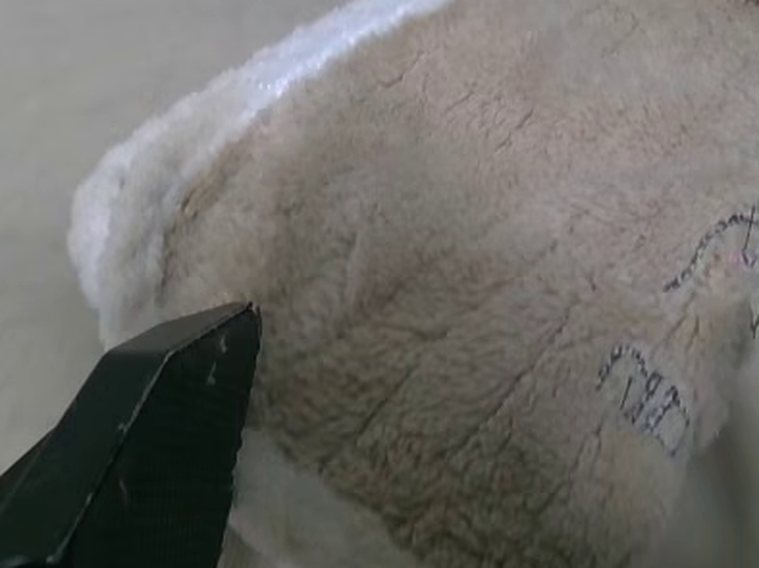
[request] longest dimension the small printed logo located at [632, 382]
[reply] I'd put the small printed logo located at [632, 382] at 14 mm.
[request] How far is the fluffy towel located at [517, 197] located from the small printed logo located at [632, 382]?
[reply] About 37 mm, straight-line.
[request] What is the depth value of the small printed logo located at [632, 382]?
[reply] Around 100 mm.
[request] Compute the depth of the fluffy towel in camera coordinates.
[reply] Looks like 123 mm.
